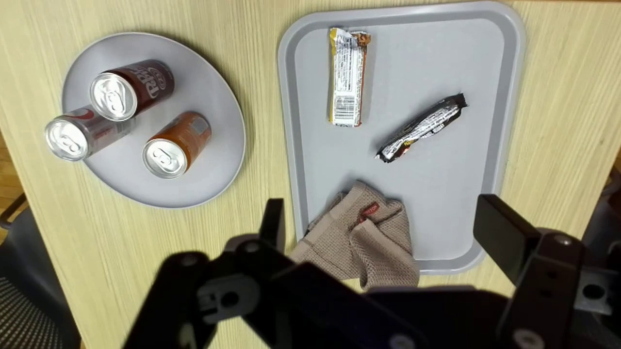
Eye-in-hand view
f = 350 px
the spot where the crumpled brown cloth at pixel <359, 237> is: what camera-relative move (left/right, up/down, forward/back) gets the grey tray at pixel <447, 203> there? I need it in millimeters. Count right and down and forward as positive. -> -137, 51, -6
Is the round grey plate at pixel <213, 159> to the right of the silver can at pixel <99, 129> or to the left of it, in the image? -> right
Does the crumpled brown cloth at pixel <359, 237> measure under 70 millimetres across? (Y/N) -> N.
To get the crumpled brown cloth at pixel <359, 237> over to the orange can at pixel <189, 133>, would it have to go right or left in the image? -> left
Which way must the crumpled brown cloth at pixel <359, 237> move to reach the dark red can at pixel <155, 82>, left or right? -> left
Image-space vertical direction needed to move the orange can at pixel <189, 133> onto the crumpled brown cloth at pixel <359, 237>: up or down? -> down
Considering only the image's vertical axis, to reach the silver can at pixel <99, 129>, which way does the grey tray at pixel <447, 203> need to move? -> up
